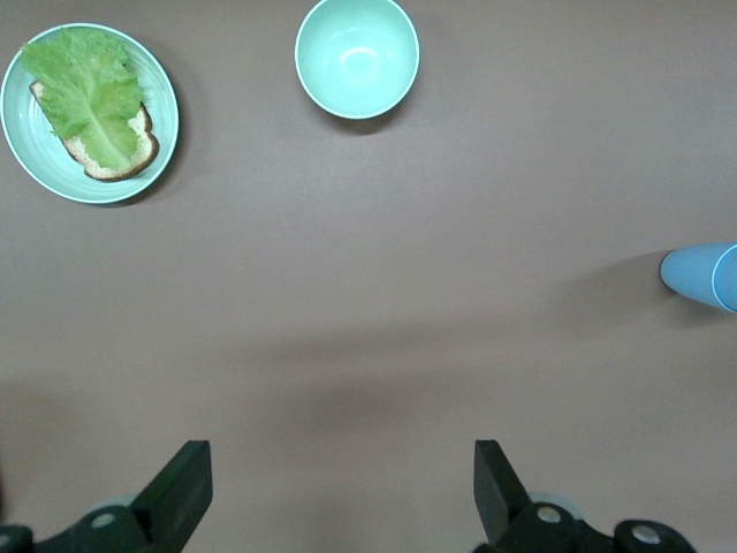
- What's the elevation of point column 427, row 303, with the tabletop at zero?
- Its height is 0.000 m.
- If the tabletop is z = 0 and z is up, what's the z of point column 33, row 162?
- It's 0.017 m up.
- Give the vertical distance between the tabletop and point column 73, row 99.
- It's 0.034 m up.
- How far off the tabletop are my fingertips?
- I'd estimate 0.406 m.
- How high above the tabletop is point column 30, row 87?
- It's 0.015 m up.
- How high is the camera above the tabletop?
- The camera is at 0.562 m.
